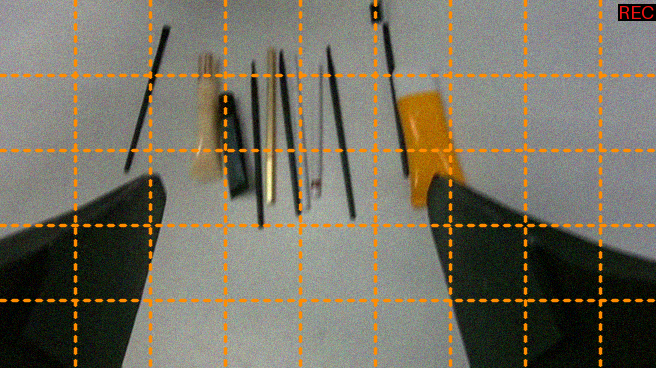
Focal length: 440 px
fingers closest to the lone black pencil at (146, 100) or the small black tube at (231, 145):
the small black tube
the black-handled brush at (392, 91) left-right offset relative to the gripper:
8.7 cm to the right
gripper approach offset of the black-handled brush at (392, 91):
19.7 cm
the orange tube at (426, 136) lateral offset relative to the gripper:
10.6 cm to the right
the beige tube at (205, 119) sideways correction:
8.3 cm to the left
